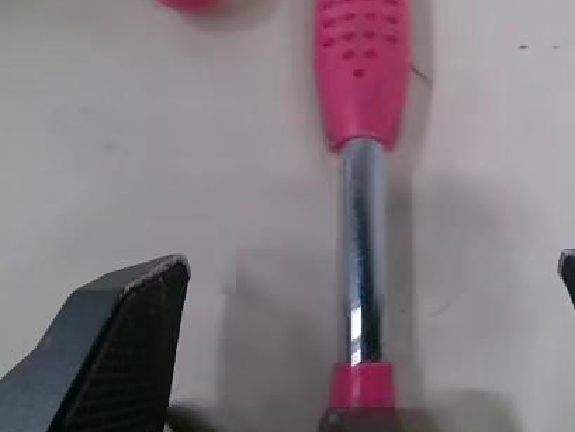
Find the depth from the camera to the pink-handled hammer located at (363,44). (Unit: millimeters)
116 millimeters.
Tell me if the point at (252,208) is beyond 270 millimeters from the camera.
No.
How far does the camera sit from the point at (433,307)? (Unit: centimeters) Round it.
11 centimeters.
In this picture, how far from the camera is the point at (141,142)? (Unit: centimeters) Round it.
12 centimeters.
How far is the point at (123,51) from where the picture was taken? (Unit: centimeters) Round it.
13 centimeters.
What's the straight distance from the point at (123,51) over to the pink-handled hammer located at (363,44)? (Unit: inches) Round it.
2 inches.
